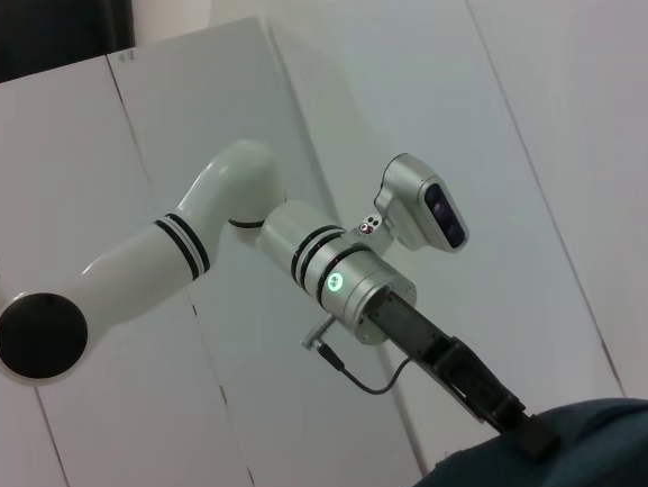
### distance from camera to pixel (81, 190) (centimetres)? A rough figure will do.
164

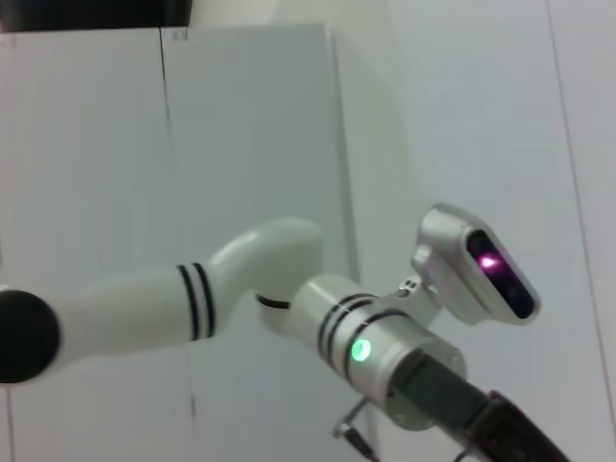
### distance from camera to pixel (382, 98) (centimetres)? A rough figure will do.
139

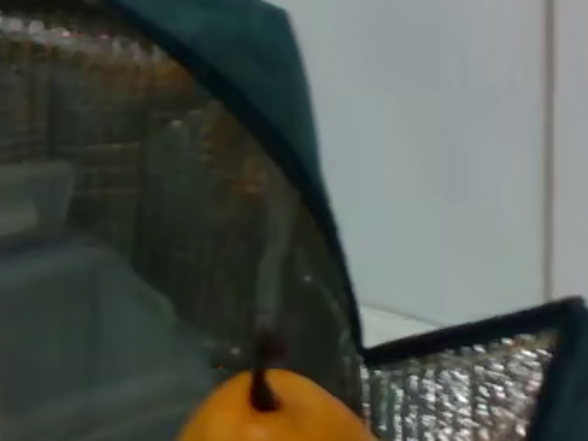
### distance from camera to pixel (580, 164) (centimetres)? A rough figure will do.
46

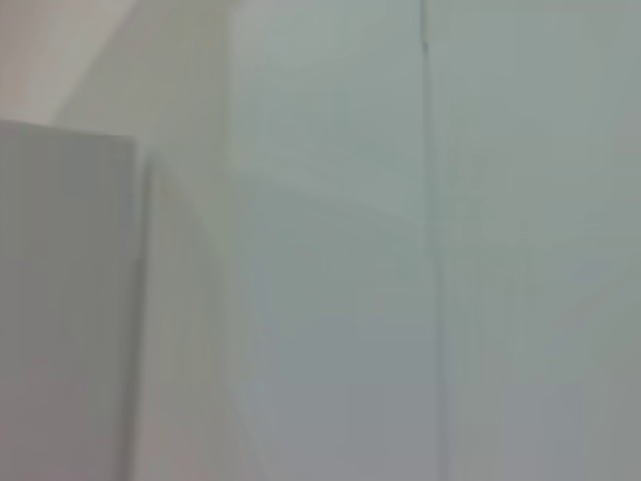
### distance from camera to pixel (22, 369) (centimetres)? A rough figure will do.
167

